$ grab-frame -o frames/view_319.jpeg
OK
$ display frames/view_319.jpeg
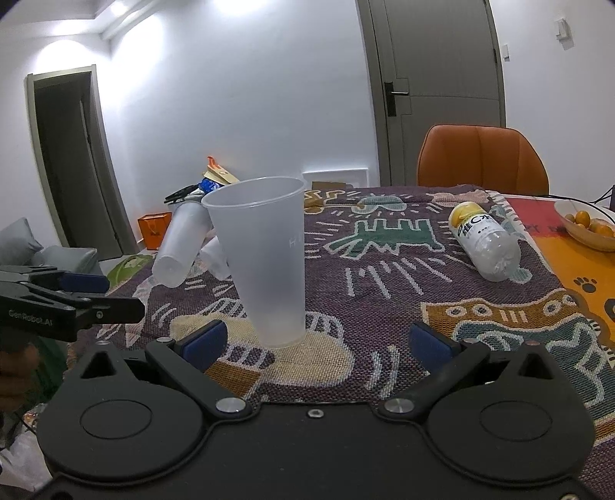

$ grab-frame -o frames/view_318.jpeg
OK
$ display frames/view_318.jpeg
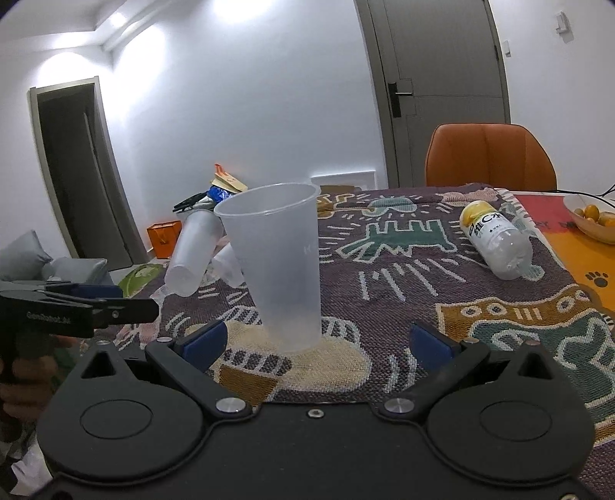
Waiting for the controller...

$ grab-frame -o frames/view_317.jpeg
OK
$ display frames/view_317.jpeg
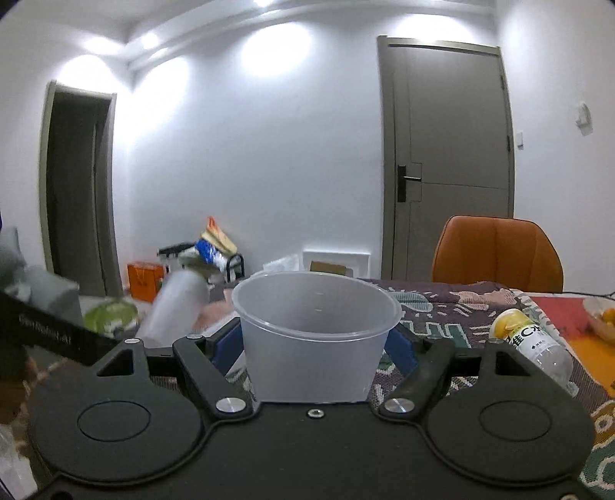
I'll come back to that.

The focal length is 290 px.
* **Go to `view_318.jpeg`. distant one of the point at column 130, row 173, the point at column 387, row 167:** The point at column 130, row 173.
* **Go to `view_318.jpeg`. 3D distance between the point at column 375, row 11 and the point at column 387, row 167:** 1080mm.
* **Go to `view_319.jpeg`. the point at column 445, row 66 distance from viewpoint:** 1362mm.
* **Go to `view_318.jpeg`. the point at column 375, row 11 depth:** 1298mm.
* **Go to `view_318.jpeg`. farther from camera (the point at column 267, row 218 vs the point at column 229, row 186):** The point at column 229, row 186.
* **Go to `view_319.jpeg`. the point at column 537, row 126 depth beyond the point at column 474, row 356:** 928mm.
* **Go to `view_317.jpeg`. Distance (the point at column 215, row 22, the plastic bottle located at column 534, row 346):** 2711mm.
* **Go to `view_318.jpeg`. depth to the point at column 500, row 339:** 215mm.
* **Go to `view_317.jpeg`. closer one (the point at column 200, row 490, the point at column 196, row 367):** The point at column 200, row 490.
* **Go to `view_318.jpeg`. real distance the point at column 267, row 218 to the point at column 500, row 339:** 227mm.
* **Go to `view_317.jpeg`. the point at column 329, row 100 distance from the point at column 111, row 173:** 2077mm.
